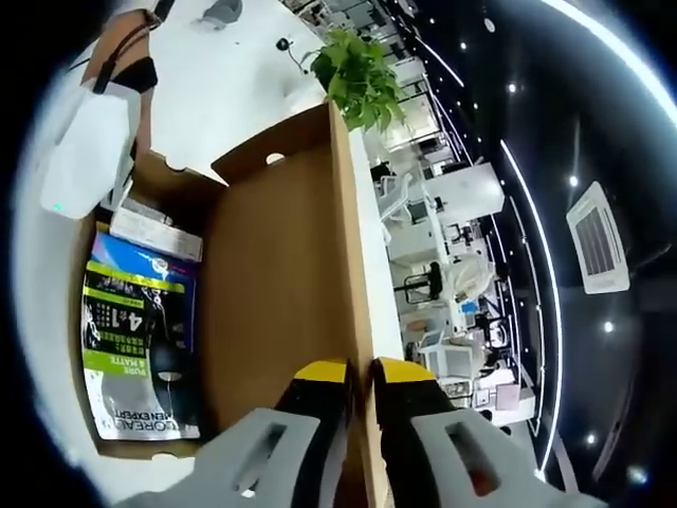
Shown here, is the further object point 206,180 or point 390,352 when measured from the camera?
point 390,352

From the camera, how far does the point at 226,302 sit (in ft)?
0.585

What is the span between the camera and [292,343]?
145mm

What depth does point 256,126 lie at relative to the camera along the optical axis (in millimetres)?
401

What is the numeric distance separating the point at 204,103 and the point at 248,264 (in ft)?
1.213

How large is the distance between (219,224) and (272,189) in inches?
3.06

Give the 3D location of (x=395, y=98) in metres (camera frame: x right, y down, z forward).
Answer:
(0.122, -0.460, 0.518)

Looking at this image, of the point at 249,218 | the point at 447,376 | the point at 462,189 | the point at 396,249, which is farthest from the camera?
the point at 462,189

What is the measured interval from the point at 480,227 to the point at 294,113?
525.0cm

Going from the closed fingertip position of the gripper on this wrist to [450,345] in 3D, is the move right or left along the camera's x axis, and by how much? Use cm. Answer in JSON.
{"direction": "right", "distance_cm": 92.6}

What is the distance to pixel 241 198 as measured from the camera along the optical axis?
0.686ft

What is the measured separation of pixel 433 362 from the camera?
1980mm

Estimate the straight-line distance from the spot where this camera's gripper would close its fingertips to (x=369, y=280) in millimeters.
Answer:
585

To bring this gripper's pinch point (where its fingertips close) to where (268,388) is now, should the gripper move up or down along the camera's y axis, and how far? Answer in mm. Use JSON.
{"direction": "down", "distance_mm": 45}

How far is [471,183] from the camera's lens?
4.211m

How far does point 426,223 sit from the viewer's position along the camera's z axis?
2.833 metres

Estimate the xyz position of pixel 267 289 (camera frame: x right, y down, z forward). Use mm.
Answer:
(-67, 25, 164)

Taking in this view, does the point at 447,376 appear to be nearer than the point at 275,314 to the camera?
No

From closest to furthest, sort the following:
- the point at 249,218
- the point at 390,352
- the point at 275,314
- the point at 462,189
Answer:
the point at 275,314 → the point at 249,218 → the point at 390,352 → the point at 462,189

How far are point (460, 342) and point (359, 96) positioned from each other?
2.146 m

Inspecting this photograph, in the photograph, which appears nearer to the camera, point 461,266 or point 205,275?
point 205,275

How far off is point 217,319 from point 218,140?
32.2 cm

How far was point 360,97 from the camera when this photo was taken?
0.470m

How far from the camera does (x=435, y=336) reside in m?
2.142

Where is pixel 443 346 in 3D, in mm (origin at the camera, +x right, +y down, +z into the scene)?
(880, 858, 1919)

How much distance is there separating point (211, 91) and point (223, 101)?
1.57 inches

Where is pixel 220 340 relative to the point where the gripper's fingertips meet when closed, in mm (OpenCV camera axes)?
(-133, 21, 42)
